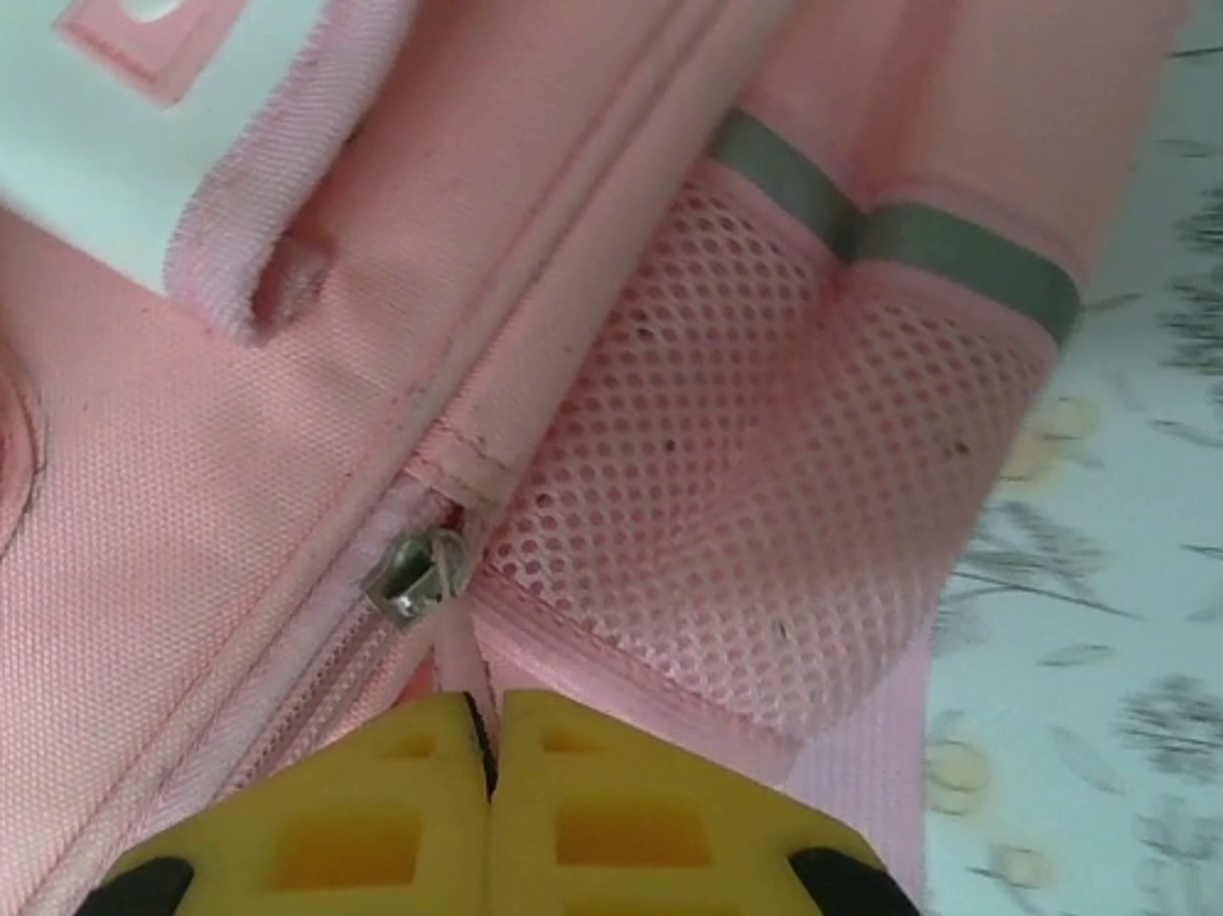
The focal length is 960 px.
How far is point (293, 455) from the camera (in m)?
0.112
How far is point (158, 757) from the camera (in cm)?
11.0
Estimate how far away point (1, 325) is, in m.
0.128
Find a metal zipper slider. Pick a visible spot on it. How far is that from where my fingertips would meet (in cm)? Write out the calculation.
Where the fingertips would meet: pixel (488, 742), depth ≈ 9.3 cm
Metal zipper slider: pixel (423, 573), depth ≈ 10.9 cm
Ahead = object depth - fingertip depth = 10.9 - 9.3 = 1.6 cm
Right of the fingertips ≈ -0.7 cm
Down from the fingertips ≈ -1.3 cm
Distance = sqrt(ahead^2 + right^2 + down^2) = sqrt(1.6^2 + (-0.7)^2 + (-1.3)^2) = 2.2 cm
